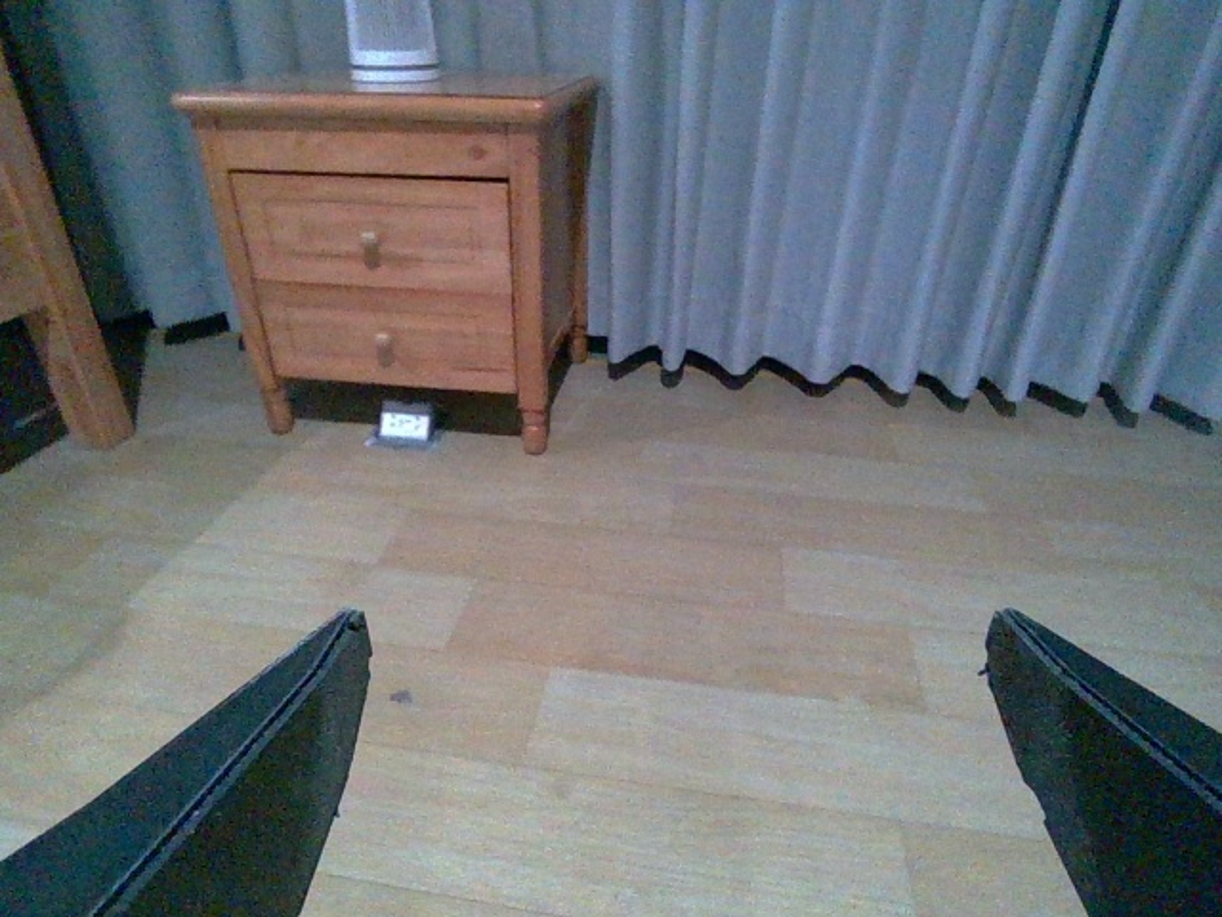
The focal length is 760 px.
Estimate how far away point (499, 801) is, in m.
0.678
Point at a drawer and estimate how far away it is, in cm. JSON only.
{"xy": [405, 234], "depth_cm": 97.1}
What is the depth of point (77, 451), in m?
1.178
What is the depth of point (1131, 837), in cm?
7.7
